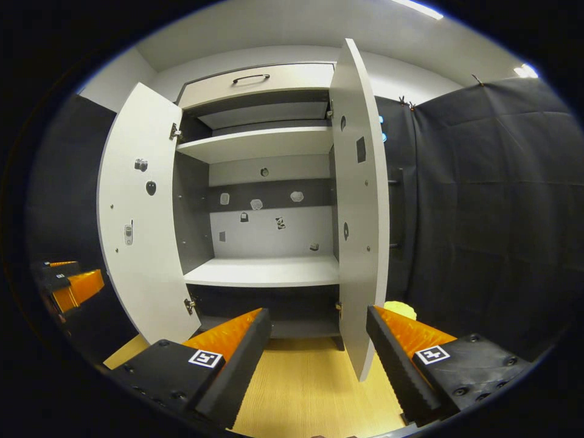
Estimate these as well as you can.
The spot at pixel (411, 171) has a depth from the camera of 0.867 metres.
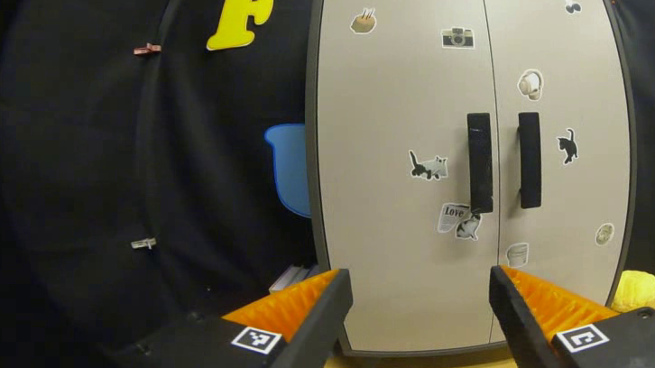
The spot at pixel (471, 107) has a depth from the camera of 0.344 metres.
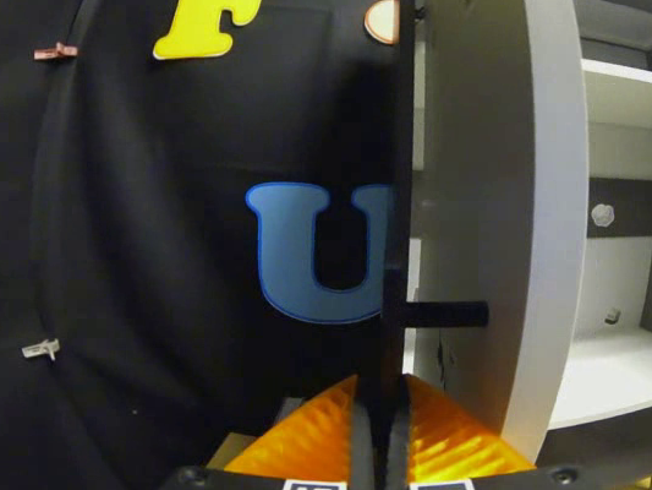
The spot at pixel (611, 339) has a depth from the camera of 0.548 metres.
